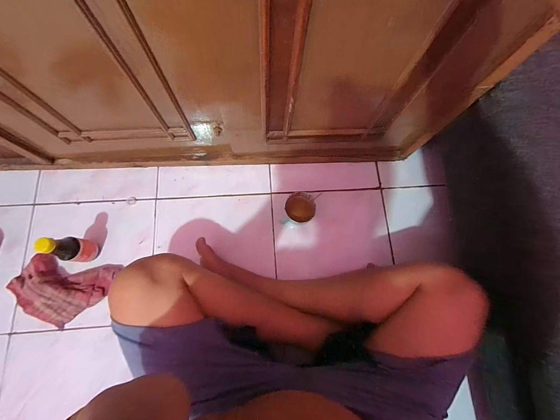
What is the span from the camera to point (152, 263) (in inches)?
17.26

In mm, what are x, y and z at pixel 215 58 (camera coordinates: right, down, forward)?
(-119, -282, 483)

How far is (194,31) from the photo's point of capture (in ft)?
1.429

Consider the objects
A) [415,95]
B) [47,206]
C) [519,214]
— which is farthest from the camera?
[47,206]

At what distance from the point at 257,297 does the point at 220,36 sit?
49.7 cm

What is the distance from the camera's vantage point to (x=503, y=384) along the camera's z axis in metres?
0.447

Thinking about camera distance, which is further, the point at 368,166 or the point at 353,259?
the point at 368,166

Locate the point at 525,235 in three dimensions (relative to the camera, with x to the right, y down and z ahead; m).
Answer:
(0.387, 0.040, 0.408)

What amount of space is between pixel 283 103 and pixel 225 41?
154mm

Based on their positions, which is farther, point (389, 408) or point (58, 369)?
point (58, 369)

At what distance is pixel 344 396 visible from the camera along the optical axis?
459 mm

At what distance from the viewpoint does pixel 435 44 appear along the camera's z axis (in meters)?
0.375

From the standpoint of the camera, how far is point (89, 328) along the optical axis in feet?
2.049

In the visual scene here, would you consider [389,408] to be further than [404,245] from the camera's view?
No

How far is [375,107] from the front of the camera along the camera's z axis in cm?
50.9

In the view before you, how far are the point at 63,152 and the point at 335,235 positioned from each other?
755mm

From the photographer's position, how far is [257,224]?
2.236ft

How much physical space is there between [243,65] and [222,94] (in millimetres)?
71

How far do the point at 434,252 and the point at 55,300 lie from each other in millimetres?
914

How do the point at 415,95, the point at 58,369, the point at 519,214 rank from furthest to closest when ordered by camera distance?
1. the point at 58,369
2. the point at 415,95
3. the point at 519,214

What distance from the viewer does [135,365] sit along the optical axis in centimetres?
41.4

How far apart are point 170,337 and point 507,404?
57.8cm

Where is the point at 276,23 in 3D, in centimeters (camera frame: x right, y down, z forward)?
(-0.5, -23.7, 32.8)
